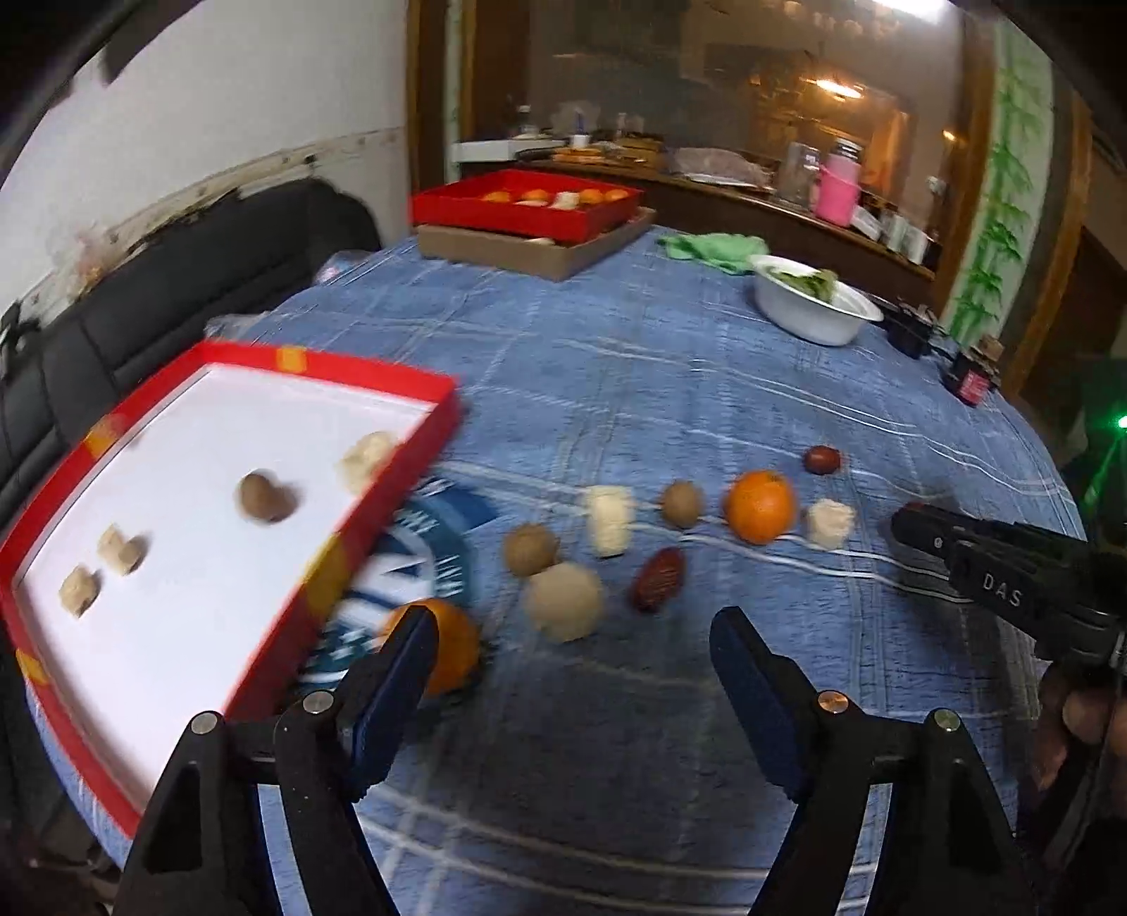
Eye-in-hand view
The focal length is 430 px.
[request] Before I pick it up, is the brown fruit located at (x=659, y=580) wider than 1.1 inches?
[reply] no
[request] Identify whichever of the red-rimmed white tray located at (x=229, y=599) and the red tray located at (x=451, y=205) lies farther from the camera.
[reply] the red tray
[request] Checking: how far is the brown fruit located at (x=659, y=580) from my camera right now?
[reply] 6.4 inches
